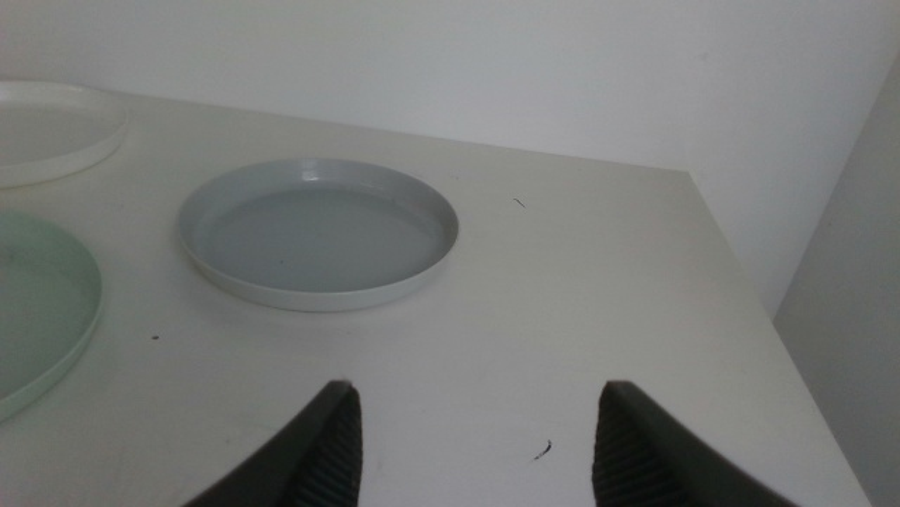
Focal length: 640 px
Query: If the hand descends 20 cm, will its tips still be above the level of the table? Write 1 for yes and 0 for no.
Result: 0
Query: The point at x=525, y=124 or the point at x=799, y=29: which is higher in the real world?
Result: the point at x=799, y=29
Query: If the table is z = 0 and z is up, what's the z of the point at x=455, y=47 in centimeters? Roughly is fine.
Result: about 9 cm
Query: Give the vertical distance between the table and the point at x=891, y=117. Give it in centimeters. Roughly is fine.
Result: about 9 cm
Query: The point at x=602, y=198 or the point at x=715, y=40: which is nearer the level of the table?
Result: the point at x=602, y=198
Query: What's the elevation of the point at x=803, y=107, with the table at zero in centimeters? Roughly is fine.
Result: about 8 cm
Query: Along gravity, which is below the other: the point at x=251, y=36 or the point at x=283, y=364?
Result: the point at x=283, y=364
